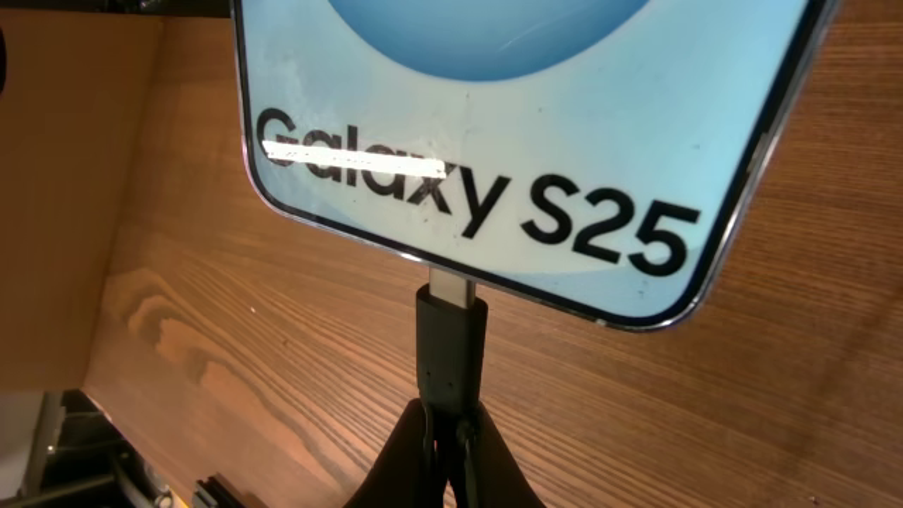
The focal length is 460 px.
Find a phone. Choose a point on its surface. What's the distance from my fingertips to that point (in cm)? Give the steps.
Where the fingertips would meet: at (446, 420), depth ≈ 9.5 cm
Phone: at (525, 140), depth ≈ 5.4 cm
Forward = object depth - fingertip depth = 5.4 - 9.5 = -4.1 cm
Right of the fingertips ≈ 0.9 cm
Down from the fingertips ≈ -4.8 cm
Total distance = √(forward² + right² + down²) = √((-4.1)² + 0.9² + (-4.8)²) = 6.4 cm
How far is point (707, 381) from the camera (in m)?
0.266
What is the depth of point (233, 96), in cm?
58.1
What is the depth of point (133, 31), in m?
0.692
